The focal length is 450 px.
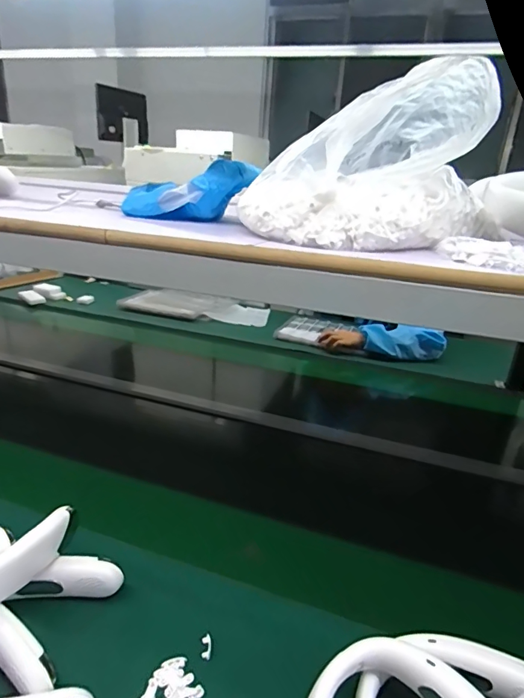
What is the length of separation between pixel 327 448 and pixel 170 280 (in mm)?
1212

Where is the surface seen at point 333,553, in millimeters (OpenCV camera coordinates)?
(105, 301, 656)

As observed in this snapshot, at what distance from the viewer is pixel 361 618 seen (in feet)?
1.844

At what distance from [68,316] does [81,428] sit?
63.6cm

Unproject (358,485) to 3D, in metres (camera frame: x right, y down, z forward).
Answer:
(0.464, 0.662, 2.159)

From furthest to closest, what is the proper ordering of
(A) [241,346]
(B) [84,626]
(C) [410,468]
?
(C) [410,468]
(A) [241,346]
(B) [84,626]

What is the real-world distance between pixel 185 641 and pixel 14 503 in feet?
1.249

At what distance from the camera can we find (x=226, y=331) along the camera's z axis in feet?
5.560

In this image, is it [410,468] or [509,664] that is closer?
[509,664]

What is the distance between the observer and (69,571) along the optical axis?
569mm

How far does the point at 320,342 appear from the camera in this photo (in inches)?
60.83

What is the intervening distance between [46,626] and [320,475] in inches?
69.00

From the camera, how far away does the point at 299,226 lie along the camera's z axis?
484 millimetres

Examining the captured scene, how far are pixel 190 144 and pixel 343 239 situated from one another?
1.639 metres

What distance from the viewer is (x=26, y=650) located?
46.2 cm

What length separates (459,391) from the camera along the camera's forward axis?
138.7 centimetres

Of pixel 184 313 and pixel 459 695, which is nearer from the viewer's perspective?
pixel 459 695

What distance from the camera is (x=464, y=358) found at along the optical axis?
1.383 m

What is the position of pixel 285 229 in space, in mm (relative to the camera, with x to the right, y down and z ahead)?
(25, -130, 485)

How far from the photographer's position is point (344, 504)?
2.131m

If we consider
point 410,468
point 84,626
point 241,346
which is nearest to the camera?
point 84,626

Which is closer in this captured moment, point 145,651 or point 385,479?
point 145,651

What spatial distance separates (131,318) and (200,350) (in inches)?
12.08
